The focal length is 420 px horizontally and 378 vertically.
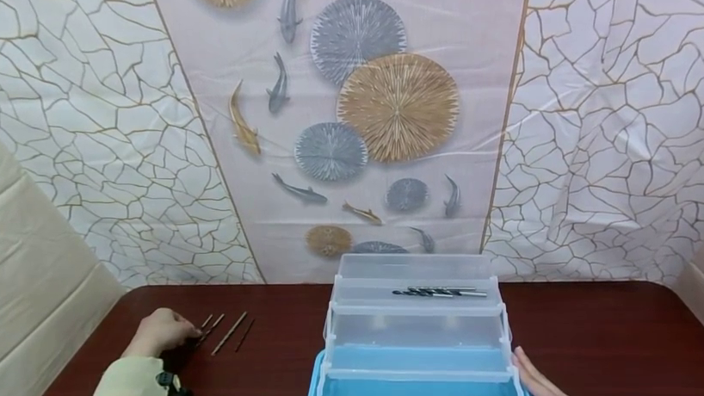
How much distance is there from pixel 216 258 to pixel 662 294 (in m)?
0.782

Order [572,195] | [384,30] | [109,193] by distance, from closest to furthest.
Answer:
1. [384,30]
2. [572,195]
3. [109,193]

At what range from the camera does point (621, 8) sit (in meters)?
0.428

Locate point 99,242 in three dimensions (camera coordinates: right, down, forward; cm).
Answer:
(-42.6, 8.5, 73.5)

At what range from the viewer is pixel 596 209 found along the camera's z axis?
0.592 meters

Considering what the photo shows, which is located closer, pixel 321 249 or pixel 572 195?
pixel 572 195

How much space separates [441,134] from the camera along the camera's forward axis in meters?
0.540

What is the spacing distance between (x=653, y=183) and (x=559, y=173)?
11.8 centimetres

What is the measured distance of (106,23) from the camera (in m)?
0.491

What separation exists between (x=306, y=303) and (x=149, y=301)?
0.931 ft

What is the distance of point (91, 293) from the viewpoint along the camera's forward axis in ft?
2.368

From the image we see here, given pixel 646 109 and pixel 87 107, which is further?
pixel 87 107

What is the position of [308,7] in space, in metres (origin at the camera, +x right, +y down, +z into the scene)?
(-0.045, -0.224, 0.457)

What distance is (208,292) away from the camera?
0.801 metres

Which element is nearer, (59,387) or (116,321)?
(59,387)

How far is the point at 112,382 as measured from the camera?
0.485m

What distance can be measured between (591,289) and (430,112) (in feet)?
1.575

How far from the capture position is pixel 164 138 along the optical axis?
58.4cm

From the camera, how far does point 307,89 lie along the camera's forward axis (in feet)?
1.690

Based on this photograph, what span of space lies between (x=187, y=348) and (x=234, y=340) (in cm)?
7.1

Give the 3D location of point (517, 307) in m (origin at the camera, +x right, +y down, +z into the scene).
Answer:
(0.285, 0.208, 0.688)

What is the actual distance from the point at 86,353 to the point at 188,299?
0.552 ft

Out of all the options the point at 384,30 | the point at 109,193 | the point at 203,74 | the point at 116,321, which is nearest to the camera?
the point at 384,30
